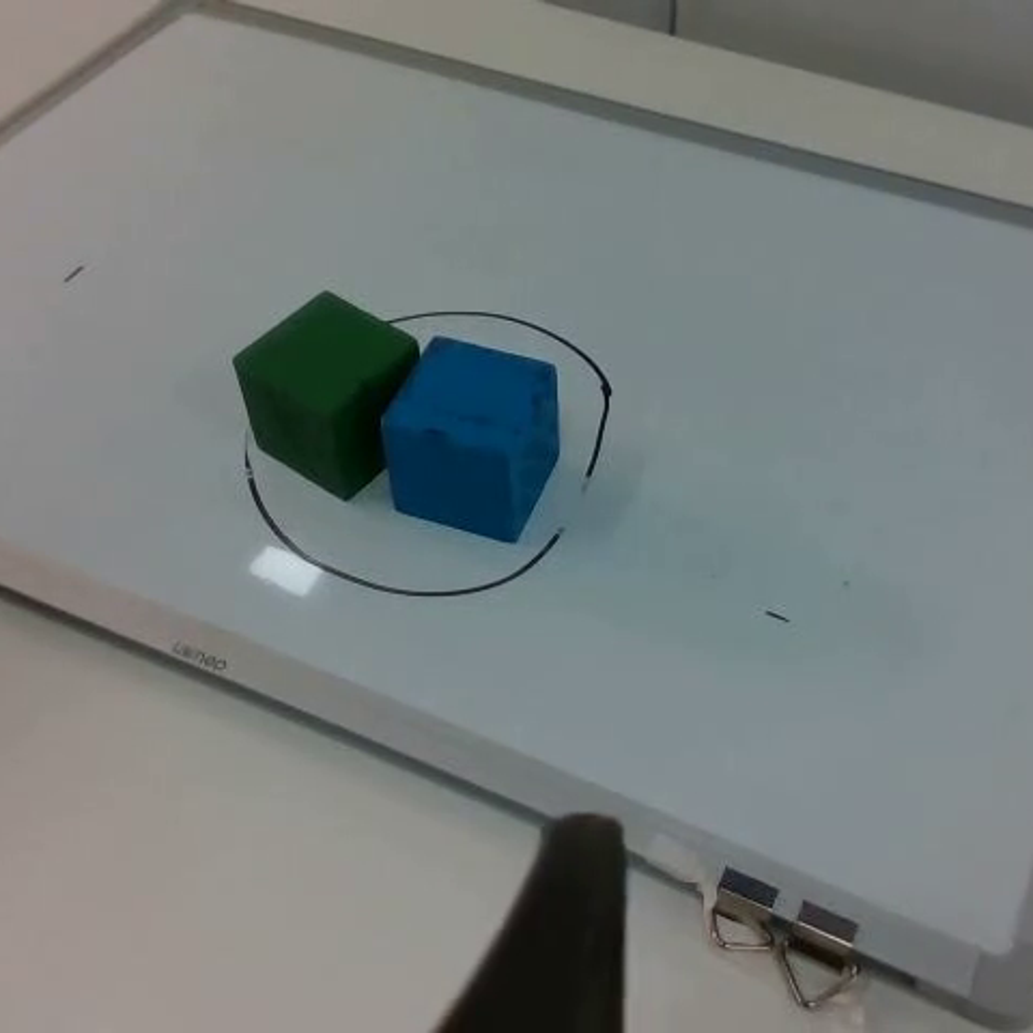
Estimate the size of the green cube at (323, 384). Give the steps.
Actual size ≈ 6.5 cm
Endpoints: (283, 462), (361, 311)
Apparent size = √((361 - 283)² + (462 - 311)²) = 170 px
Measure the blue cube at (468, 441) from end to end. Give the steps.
Actual size ≈ 6.7 cm
Endpoints: (448, 525), (492, 349)
Apparent size = √((492 - 448)² + (525 - 349)²) = 181 px
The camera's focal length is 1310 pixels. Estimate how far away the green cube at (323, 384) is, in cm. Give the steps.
Distance = focal length × actual size / apparent size = 1310 × 6.5 / 170 = 50.1 cm
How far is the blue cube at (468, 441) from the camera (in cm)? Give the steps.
Distance = focal length × actual size / apparent size = 1310 × 6.7 / 181 = 48.5 cm
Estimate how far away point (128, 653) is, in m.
0.46
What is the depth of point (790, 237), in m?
0.61
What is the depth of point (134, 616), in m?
0.47
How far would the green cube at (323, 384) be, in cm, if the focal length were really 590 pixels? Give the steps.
Distance = focal length × actual size / apparent size = 590 × 6.5 / 170 = 22.6 cm
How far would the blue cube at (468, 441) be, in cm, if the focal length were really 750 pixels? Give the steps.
Distance = focal length × actual size / apparent size = 750 × 6.7 / 181 = 27.8 cm
